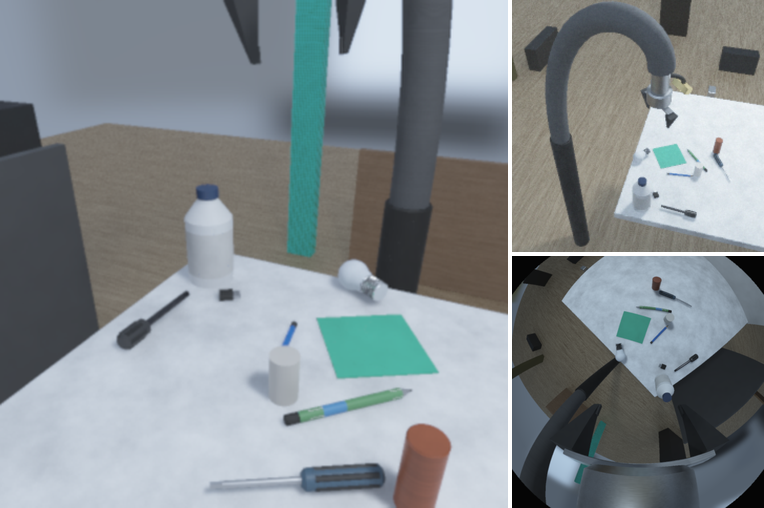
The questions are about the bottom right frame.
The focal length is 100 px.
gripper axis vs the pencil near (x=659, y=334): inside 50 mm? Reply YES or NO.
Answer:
NO
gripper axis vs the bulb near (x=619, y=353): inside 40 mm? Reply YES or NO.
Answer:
NO
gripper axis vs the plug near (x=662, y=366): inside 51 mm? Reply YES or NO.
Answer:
NO
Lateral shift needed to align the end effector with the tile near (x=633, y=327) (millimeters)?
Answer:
26 mm left.
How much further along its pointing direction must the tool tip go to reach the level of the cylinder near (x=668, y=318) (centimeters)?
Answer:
24.8 cm more.
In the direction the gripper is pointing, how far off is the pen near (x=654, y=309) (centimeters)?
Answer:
Approx. 29.2 cm.
